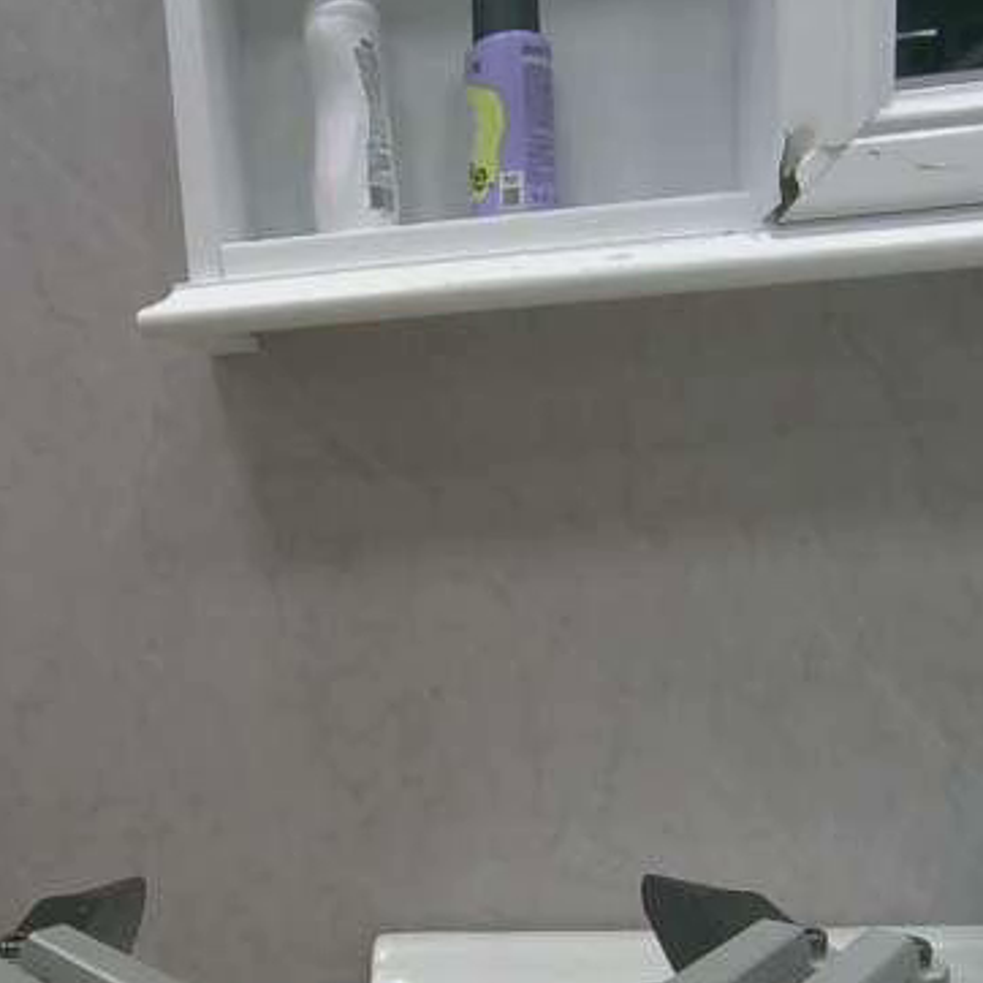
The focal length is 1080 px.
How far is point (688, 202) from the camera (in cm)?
46.1
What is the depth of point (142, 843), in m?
0.663
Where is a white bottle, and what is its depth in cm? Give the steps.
Position in the image: (343, 109)
Endpoints: (314, 110), (387, 107)
Size in pixels = sqrt((387 - 314)^2 + (110 - 107)^2) = 73 px
Physical size: about 3.6 cm
Depth = focal length * physical size / size in pixels = 1080 * 3.6 / 73 = 53.3 cm
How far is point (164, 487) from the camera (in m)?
0.619
